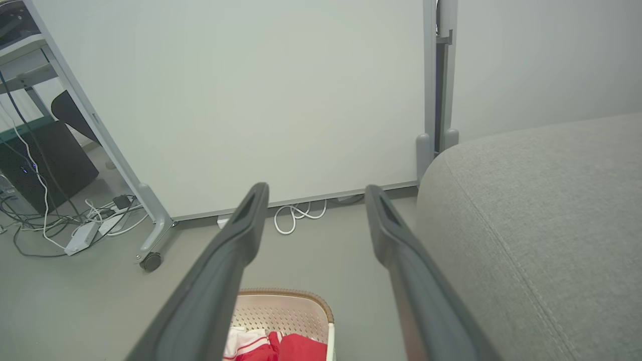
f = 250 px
Query: depth of the point at (123, 60)
Give it in mm. Format: JSON
Result: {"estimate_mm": 641}
Query: depth of the point at (177, 40)
Give it in mm. Format: JSON
Result: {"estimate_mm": 612}
Query: depth of the point at (306, 32)
Give it in mm. Format: JSON
Result: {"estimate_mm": 593}
Query: depth of the point at (109, 119)
Give it in mm. Format: JSON
Result: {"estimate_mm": 730}
Query: depth of the point at (368, 323)
Give it in mm. Format: JSON
Result: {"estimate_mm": 536}
Query: depth of the point at (124, 41)
Give it in mm. Format: JSON
Result: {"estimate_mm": 615}
Query: Taking depth into account, what's the distance between the point at (306, 32) and the point at (124, 41) (mm)? Format: JSON
Result: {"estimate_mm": 478}
